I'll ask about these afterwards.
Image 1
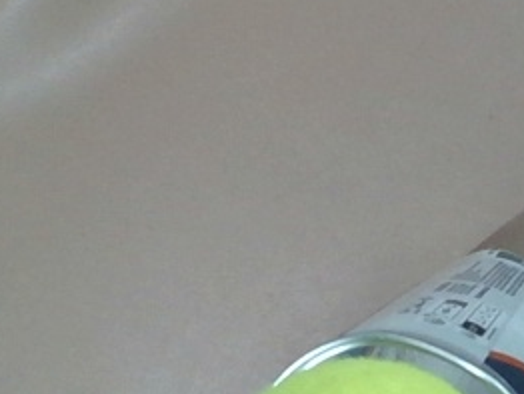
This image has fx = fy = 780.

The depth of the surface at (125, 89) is 44 centimetres.
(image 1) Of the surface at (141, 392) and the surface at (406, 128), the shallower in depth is the surface at (406, 128).
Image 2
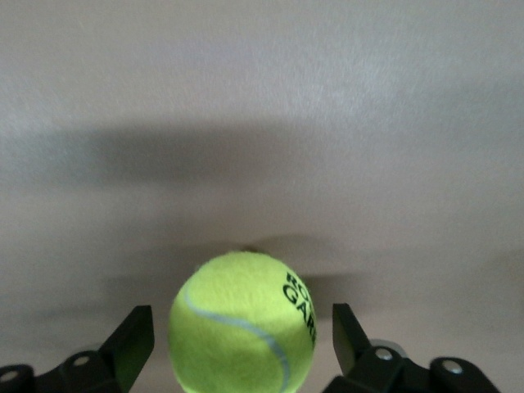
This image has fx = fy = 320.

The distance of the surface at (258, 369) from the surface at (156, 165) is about 10 centimetres.
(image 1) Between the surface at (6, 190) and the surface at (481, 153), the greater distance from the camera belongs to the surface at (6, 190).
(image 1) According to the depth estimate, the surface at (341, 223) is 40 centimetres from the camera.
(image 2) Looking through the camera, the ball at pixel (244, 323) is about 12 centimetres away.
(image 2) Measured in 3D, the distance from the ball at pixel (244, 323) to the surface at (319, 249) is 6 centimetres.
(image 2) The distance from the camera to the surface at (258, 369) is 11 centimetres.
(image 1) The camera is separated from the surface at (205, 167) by 43 centimetres.
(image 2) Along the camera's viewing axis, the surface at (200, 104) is 15 centimetres out.
